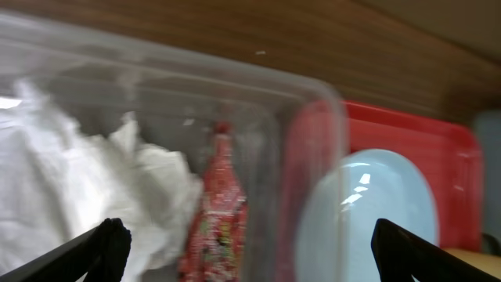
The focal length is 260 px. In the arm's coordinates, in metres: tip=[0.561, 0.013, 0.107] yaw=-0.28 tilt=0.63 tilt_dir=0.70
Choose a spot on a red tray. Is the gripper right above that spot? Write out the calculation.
Red tray: pixel (434, 142)
Where the gripper would land: (202, 196)
Offset right in the picture ≈ 0.292 m
Offset up in the picture ≈ 0.049 m
Picture right, in the arm's axes = (cos(yaw), sin(yaw)) = (cos(-0.28), sin(-0.28)) = (0.961, -0.276)
Picture up, in the arm's axes = (-sin(yaw), cos(yaw)) = (0.276, 0.961)
Move = offset right × picture right + offset up × picture up = 0.292 × (0.961, -0.276) + 0.049 × (0.276, 0.961) = (0.294, -0.034) m
New position = tip + move = (0.561, 0.013) + (0.294, -0.034) = (0.855, -0.021) m
Length of the move = √(0.294² + (-0.034)²) = 0.296 m
Lined up (within 0.02 m)? 0.296 ≥ 0.02, so no
